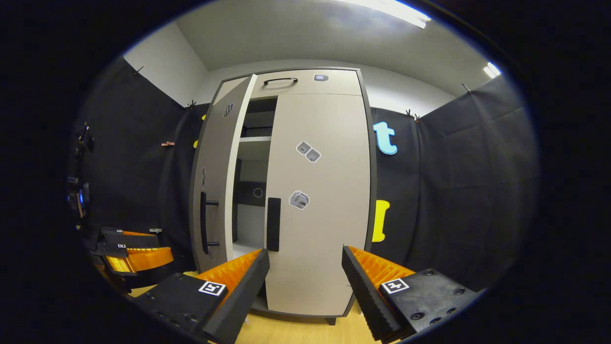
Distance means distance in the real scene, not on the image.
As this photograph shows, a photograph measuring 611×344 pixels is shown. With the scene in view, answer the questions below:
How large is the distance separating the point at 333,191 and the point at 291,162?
0.122m

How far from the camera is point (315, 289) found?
0.307 m

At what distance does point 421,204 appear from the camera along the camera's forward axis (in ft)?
2.978

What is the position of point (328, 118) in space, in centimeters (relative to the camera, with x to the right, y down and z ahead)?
(5.8, -15.4, 37.8)

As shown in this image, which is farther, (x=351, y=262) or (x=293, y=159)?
(x=293, y=159)

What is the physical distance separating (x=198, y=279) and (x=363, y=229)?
34.0 cm

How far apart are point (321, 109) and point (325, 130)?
0.072 m

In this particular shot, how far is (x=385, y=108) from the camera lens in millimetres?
1230

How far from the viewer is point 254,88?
1.518ft

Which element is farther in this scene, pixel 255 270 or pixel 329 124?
pixel 329 124

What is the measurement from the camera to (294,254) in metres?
0.323

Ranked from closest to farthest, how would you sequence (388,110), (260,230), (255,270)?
(255,270)
(260,230)
(388,110)

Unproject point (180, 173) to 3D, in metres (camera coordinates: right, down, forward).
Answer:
(-0.846, 0.001, 0.829)

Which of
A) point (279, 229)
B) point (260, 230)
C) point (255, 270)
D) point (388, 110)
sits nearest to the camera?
point (255, 270)

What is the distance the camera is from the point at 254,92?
45.8cm

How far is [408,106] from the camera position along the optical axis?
1.257m

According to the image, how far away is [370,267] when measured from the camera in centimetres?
9.1

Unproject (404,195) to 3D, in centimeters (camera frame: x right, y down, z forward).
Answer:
(70.8, 18.5, 95.8)

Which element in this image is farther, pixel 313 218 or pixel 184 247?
pixel 184 247

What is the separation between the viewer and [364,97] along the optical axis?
0.400m

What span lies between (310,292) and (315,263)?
12.0cm

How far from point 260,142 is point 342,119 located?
24.8 cm

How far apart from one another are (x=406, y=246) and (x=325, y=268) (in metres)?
0.960
